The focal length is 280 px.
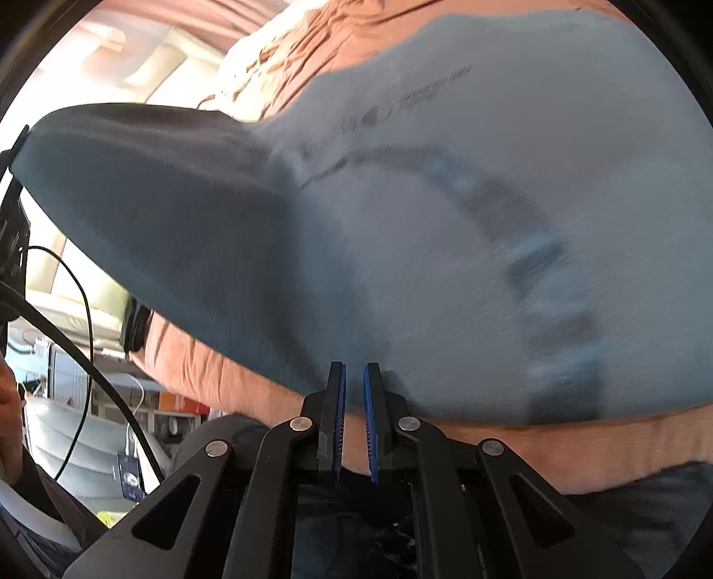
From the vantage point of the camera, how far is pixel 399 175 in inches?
6.62

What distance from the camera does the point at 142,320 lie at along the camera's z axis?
51.4 centimetres

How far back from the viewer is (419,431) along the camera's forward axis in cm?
7.6

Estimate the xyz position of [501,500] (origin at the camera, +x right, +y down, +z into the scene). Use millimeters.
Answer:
(33, 44, 47)

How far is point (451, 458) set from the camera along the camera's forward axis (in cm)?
6.3

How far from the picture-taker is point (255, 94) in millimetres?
522

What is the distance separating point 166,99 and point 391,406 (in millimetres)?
1388

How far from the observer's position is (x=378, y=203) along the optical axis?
168 millimetres

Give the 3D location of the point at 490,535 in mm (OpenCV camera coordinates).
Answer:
(33, 55, 46)

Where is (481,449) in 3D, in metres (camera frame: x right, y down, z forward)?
(0.034, 0.038, 0.065)

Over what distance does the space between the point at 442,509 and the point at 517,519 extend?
0.73 inches

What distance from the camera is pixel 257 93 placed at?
51.5 centimetres

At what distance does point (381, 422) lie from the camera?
82 millimetres

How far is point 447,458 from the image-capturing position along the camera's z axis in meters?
0.06
